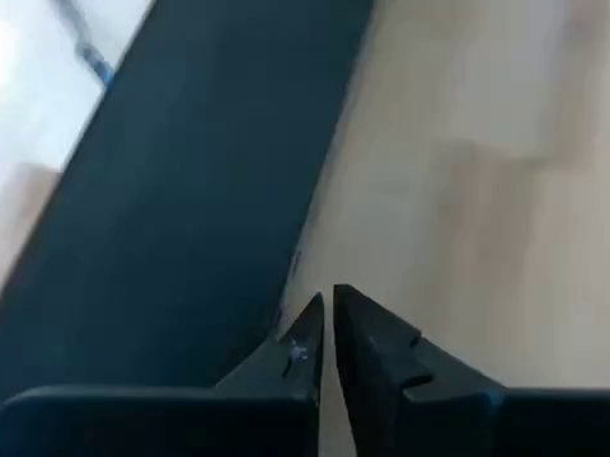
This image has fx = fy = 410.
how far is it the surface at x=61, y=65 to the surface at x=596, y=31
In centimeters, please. About 20.9 cm
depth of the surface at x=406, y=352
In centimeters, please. About 6.8 cm
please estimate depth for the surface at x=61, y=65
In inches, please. About 5.8 in
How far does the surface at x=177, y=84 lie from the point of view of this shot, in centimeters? About 13.4 cm
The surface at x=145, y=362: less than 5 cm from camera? Nope
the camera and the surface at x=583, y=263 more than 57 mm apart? Yep
